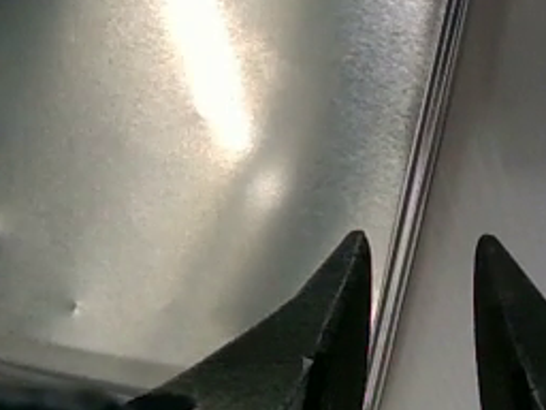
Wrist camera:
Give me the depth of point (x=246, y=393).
0.087 m
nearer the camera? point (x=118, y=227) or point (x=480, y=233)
point (x=480, y=233)
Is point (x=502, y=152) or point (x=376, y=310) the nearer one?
point (x=502, y=152)
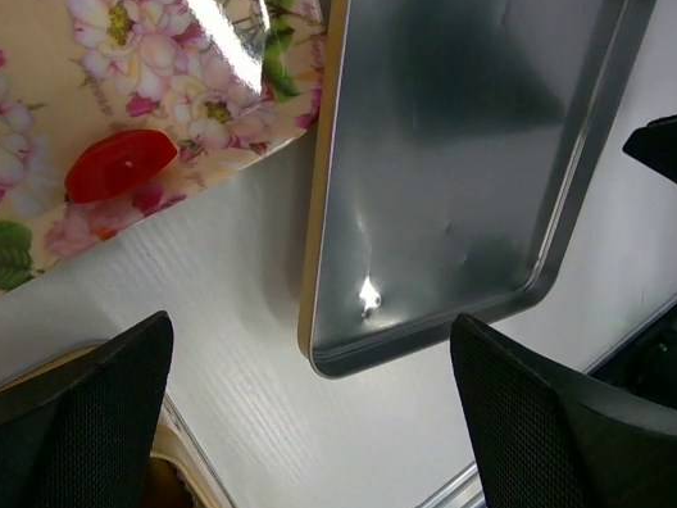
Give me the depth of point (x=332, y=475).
0.285 m
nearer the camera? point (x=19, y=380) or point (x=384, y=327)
point (x=19, y=380)
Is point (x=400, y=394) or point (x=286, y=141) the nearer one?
point (x=286, y=141)
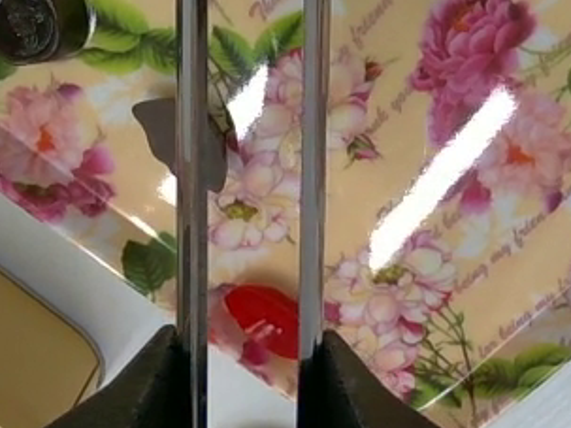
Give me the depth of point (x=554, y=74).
0.205 m
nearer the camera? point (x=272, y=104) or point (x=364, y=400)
point (x=364, y=400)
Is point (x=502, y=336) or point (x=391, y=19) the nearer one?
point (x=391, y=19)
